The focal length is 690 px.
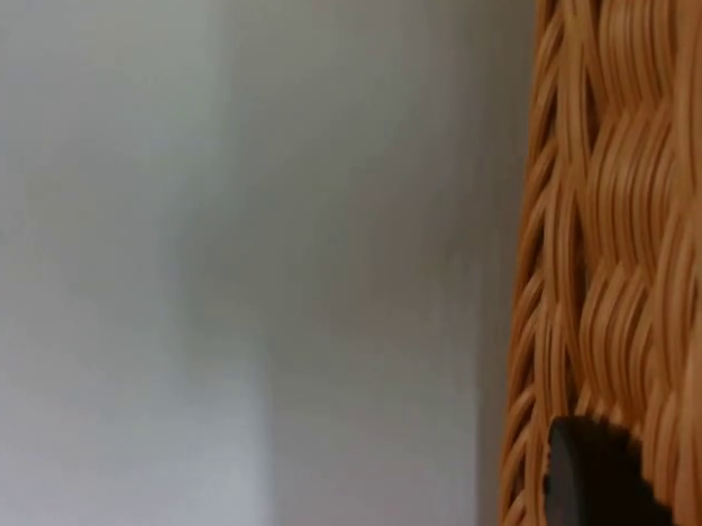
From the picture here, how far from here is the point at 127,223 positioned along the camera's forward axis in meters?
0.149

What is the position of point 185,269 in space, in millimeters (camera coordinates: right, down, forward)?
(-37, 2, 155)

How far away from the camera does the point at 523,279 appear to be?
149 millimetres

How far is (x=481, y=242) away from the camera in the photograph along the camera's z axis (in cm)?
18.5

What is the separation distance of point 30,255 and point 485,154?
0.112 meters

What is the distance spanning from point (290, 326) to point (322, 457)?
3.5 centimetres

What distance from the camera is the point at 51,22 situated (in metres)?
0.142

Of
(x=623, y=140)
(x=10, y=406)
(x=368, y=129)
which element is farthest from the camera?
(x=368, y=129)

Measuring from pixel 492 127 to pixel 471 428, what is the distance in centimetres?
8.2

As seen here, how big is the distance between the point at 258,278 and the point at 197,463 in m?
0.045

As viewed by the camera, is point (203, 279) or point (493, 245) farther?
point (493, 245)

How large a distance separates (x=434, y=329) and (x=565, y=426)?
6.2cm

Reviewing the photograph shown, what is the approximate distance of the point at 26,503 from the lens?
14.6 cm

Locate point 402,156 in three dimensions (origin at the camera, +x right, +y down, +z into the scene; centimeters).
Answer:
(1.3, -2.7, 17.4)

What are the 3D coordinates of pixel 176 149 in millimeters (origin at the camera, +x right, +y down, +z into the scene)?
(-38, -25, 152)

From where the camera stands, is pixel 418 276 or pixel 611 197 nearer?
pixel 611 197

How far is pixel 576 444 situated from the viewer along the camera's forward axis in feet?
0.387

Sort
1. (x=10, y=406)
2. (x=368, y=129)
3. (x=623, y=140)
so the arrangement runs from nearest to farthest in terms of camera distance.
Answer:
(x=623, y=140)
(x=10, y=406)
(x=368, y=129)

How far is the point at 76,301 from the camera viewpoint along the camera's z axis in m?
0.147

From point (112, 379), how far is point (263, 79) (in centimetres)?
7.5

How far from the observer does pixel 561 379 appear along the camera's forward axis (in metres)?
0.135

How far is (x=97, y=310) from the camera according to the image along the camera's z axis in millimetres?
149
